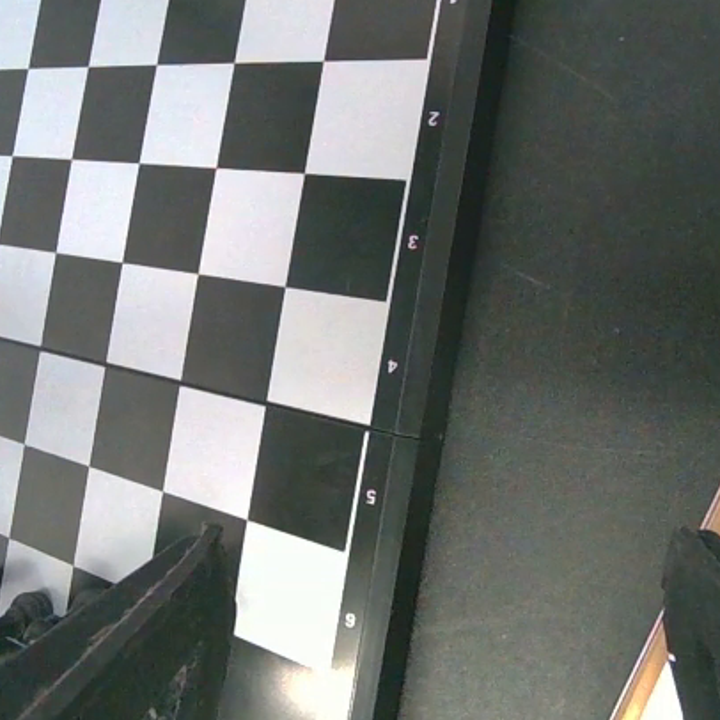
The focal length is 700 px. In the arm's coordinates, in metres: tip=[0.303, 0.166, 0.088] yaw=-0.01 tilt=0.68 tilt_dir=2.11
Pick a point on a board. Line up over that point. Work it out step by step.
Board: pixel (176, 165)
Where the gripper would land: (574, 498)
Offset right in the picture: about -0.114 m
Offset up in the picture: about 0.095 m
Picture right, in the arm's axes = (cos(yaw), sin(yaw)) = (cos(-0.01), sin(-0.01)) = (1.000, -0.010)
Picture up, in the arm's axes = (-sin(yaw), cos(yaw)) = (0.010, 1.000)
Move = offset right * picture right + offset up * picture up = -0.114 * (1.000, -0.010) + 0.095 * (0.010, 1.000) = (-0.113, 0.096) m
New position = tip + move = (0.303, 0.166) + (-0.113, 0.096) = (0.190, 0.262) m
Length of the move = sqrt((-0.113)^2 + 0.096^2) = 0.148 m
Lined up already (within 0.02 m)? 0.148 >= 0.02, so no
